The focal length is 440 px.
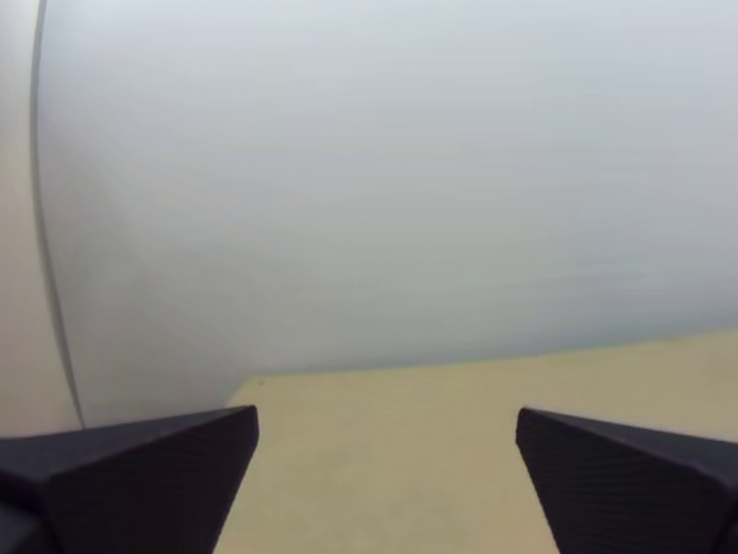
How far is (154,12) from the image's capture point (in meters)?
0.49

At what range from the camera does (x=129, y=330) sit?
24.16 inches

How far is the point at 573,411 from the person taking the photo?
0.35 metres

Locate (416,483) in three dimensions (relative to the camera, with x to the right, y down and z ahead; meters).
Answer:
(0.033, 0.146, 0.286)

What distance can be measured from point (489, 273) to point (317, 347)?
0.827ft

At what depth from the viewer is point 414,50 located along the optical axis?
50.9cm

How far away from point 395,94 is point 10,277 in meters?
0.75

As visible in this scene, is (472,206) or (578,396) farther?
(472,206)

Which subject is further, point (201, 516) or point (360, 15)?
point (360, 15)

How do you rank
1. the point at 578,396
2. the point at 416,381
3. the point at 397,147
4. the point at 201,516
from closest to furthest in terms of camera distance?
the point at 201,516 → the point at 578,396 → the point at 416,381 → the point at 397,147

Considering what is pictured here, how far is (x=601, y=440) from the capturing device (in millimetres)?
67

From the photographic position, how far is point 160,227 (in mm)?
574

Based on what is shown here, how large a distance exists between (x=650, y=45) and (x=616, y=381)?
1.588 ft

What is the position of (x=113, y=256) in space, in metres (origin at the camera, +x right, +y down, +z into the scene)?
(-0.389, -0.037, 0.590)

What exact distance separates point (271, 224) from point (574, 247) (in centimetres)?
40.6

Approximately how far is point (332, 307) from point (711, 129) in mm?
638

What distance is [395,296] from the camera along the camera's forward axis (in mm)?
576

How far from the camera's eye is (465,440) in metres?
0.33

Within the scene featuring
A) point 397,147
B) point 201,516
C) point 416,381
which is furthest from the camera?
point 397,147

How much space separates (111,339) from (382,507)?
0.56 m

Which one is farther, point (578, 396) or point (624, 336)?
point (624, 336)

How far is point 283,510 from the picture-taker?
0.27 m

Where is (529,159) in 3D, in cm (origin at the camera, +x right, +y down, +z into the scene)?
(20.7, -15.5, 53.0)
